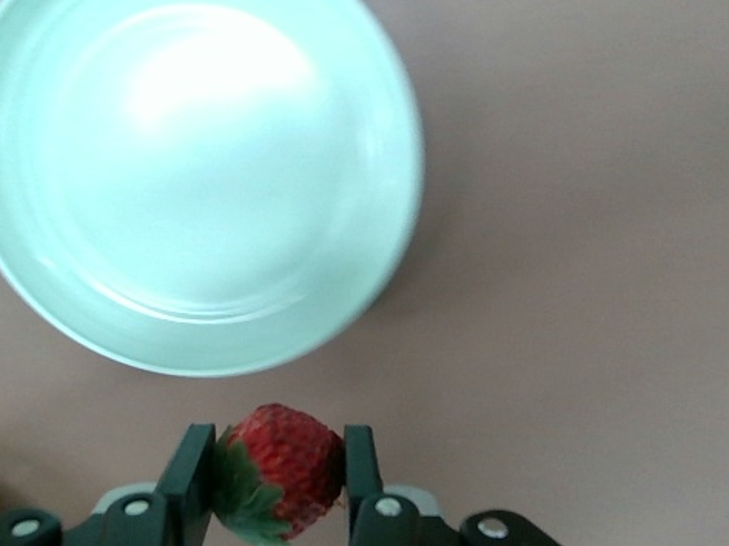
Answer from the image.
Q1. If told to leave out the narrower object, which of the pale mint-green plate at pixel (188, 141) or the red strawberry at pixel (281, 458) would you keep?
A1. The pale mint-green plate.

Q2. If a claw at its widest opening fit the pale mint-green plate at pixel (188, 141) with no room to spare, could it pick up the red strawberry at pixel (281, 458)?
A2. Yes.

